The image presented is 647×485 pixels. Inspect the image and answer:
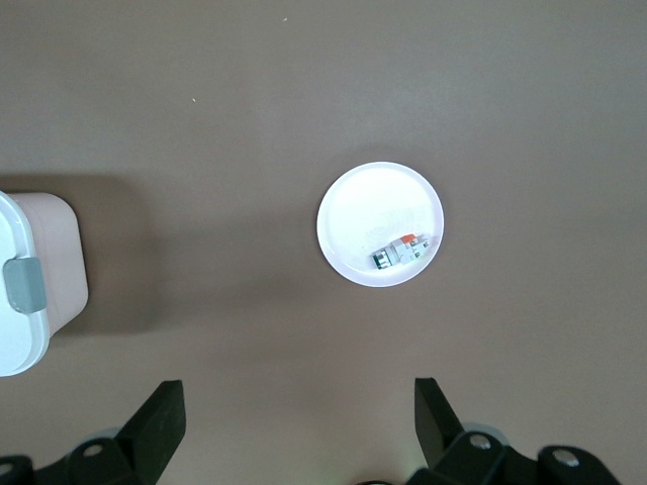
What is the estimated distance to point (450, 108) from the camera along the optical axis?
550 mm

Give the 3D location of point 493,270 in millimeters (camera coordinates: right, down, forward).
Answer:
(258, 40, 599)

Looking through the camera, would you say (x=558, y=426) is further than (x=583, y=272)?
Yes

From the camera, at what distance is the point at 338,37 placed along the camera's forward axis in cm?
53.1

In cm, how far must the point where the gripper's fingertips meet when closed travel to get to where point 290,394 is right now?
52.0

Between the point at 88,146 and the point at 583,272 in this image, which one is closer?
the point at 88,146

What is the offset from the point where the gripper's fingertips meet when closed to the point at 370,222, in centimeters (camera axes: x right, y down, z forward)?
(7.7, -9.1, 41.8)

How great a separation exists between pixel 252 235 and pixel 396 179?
0.230 m

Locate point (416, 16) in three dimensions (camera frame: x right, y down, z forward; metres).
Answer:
(0.122, -0.308, 0.525)

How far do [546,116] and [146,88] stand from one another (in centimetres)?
56.8

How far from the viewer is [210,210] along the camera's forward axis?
0.582m

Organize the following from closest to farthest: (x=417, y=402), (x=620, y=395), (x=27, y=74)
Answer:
(x=417, y=402) < (x=27, y=74) < (x=620, y=395)

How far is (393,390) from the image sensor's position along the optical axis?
643 mm

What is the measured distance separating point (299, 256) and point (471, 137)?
304 mm

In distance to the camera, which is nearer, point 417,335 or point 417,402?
point 417,402

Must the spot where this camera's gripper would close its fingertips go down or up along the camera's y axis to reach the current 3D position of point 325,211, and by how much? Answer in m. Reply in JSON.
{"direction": "up", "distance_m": 0.107}

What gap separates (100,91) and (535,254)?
2.230ft

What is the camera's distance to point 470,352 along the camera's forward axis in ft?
2.060

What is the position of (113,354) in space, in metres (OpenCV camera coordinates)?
(-0.345, 0.180, 0.633)

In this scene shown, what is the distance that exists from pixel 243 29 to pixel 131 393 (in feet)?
1.948

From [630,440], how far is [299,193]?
695 millimetres

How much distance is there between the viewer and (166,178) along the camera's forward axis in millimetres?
572

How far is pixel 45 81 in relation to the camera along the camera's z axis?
1.788ft

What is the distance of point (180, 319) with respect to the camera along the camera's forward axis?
2.032 ft

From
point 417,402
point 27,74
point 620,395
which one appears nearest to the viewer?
point 417,402

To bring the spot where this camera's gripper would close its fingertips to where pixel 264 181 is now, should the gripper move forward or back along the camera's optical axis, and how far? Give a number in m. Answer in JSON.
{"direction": "forward", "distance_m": 0.409}

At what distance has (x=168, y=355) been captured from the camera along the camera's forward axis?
0.633 metres
